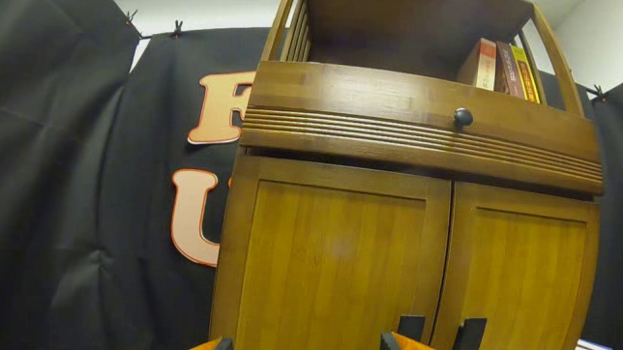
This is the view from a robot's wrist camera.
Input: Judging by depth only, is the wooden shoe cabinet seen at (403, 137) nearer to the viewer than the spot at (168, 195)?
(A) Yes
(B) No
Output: (A)
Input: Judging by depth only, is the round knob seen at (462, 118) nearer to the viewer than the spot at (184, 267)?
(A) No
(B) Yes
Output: (B)
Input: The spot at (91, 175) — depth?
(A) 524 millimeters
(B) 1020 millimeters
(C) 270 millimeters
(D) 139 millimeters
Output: (B)
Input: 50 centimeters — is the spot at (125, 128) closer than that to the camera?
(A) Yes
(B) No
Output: (B)
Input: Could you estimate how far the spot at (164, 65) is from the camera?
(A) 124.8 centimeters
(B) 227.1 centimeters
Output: (A)
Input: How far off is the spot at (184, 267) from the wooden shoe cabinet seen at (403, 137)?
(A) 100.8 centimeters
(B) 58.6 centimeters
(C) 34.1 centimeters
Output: (A)
